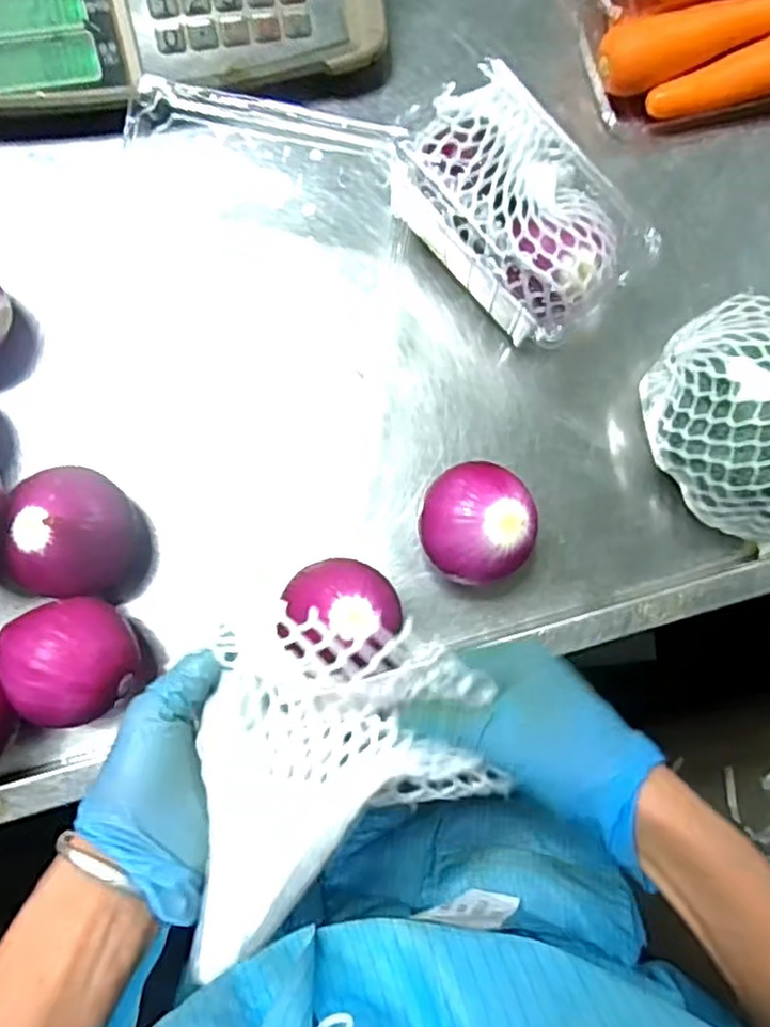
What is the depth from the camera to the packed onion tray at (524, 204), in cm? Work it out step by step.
Opposite edges: (410, 111), (593, 315)
Actual span parallel to the image plane: about 18.0 cm
Span in pixels = sqrt((593 - 410)^2 + (315 - 111)^2) = 274 px
Focal length: about 720 px
Depth = focal length * actual span / span in pixels = 720 * 18.0 / 274 = 47.3 cm
